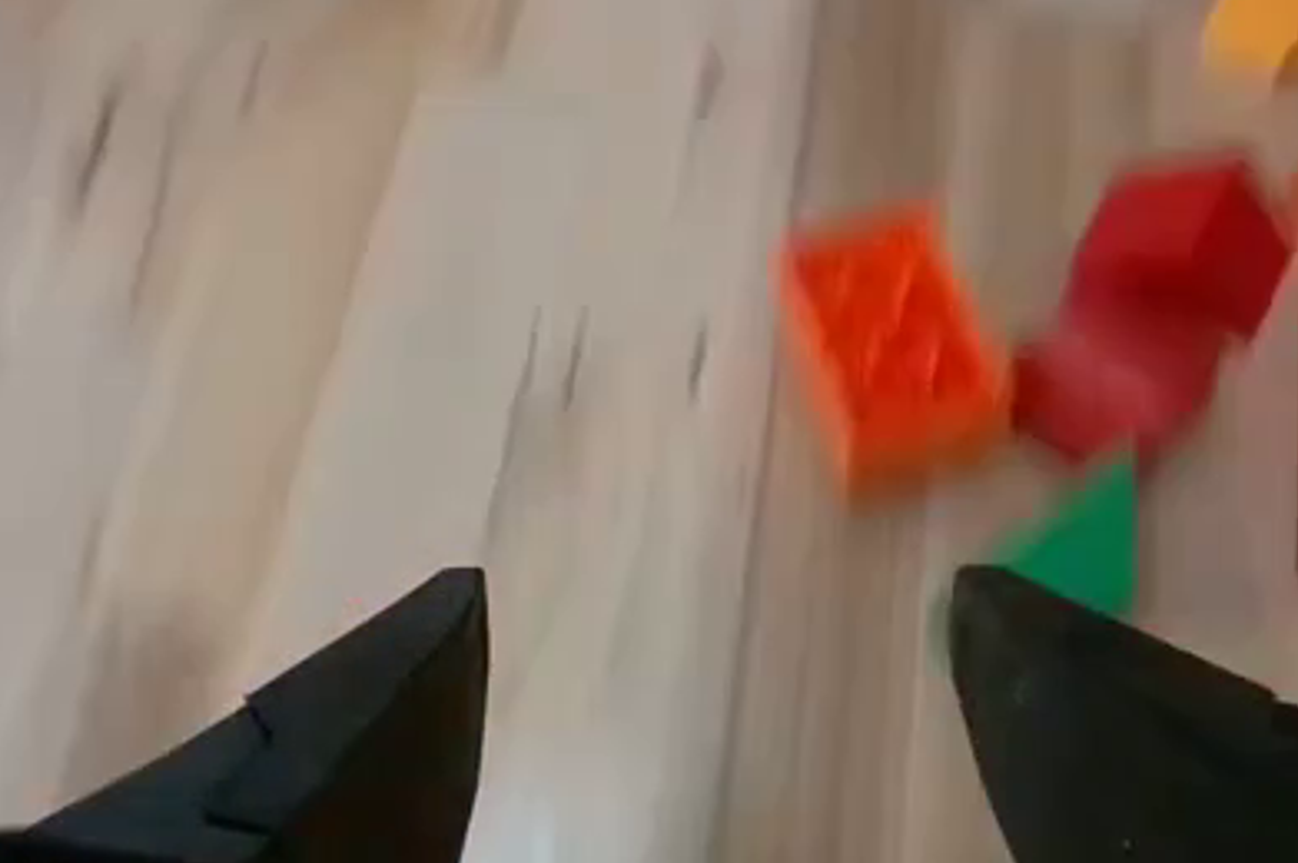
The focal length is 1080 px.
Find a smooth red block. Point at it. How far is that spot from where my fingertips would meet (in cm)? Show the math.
Where the fingertips would meet: pixel (716, 622), depth: about 11.0 cm
Smooth red block: pixel (1113, 376), depth: about 20.0 cm
Forward = object depth - fingertip depth = 20.0 - 11.0 = 9.0 cm
Right of the fingertips: about 8.3 cm
Down from the fingertips: about -3.0 cm
Total distance = sqrt(forward^2 + right^2 + down^2) = sqrt(9.0^2 + 8.3^2 + (-3.0)^2) = 12.6 cm
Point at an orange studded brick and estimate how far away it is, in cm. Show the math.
Pixel: (897, 356)
Edges: (843, 219), (942, 462)
Span in pixels = sqrt((942 - 843)^2 + (462 - 219)^2) = 262 px
Physical span: about 5.2 cm
Distance = focal length * physical span / span in pixels = 1080 * 5.2 / 262 = 21.4 cm
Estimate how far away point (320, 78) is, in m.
0.275
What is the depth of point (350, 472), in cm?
22.8
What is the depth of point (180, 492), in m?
0.230
